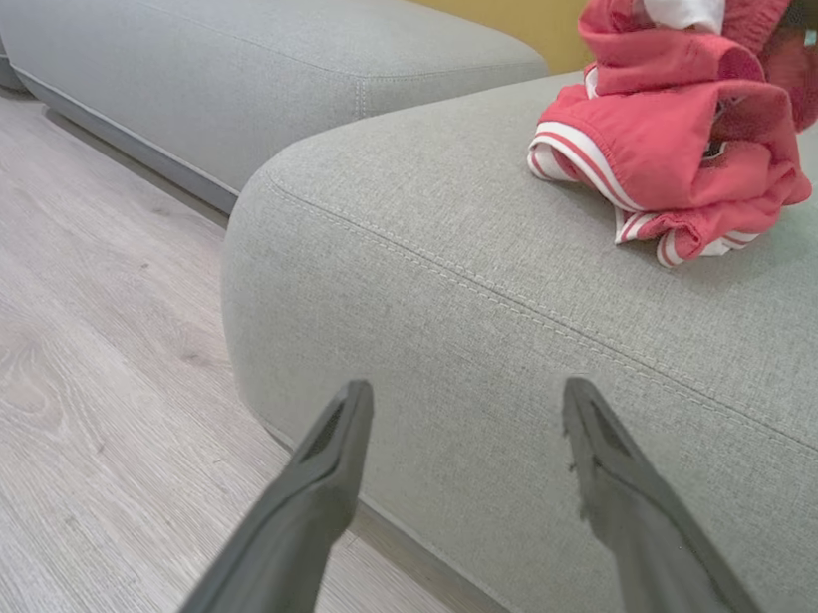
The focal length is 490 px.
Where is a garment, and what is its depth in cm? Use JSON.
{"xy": [668, 132], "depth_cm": 25.6}
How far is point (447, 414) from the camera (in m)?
0.300
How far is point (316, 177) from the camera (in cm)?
34.6
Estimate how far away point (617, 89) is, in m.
0.294
